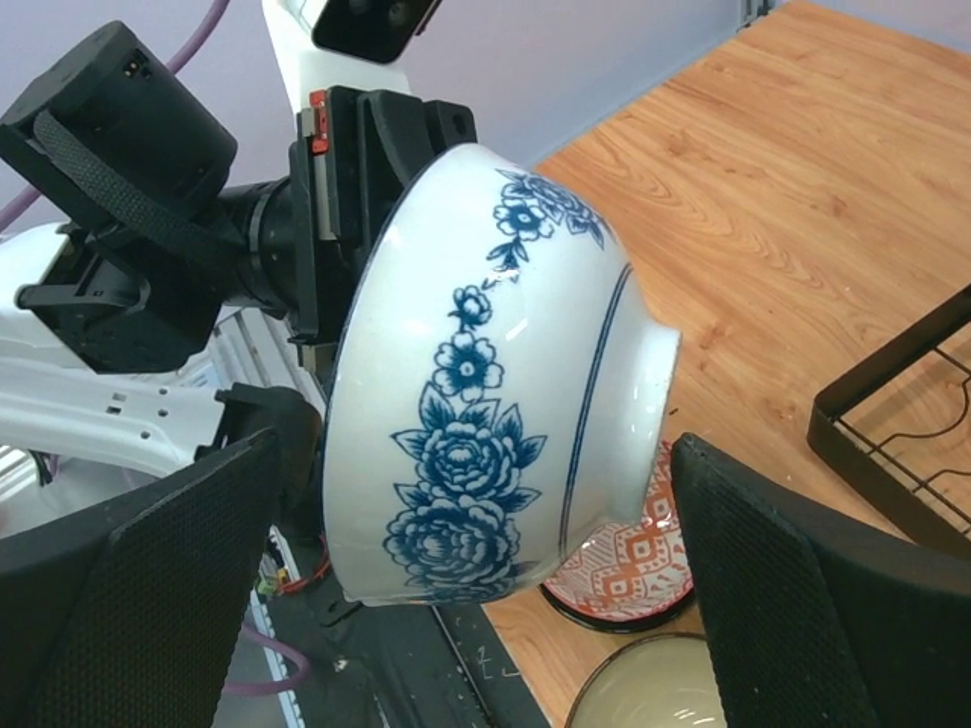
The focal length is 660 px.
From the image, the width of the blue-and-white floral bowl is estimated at 7cm.
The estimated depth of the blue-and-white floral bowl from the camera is 12cm.
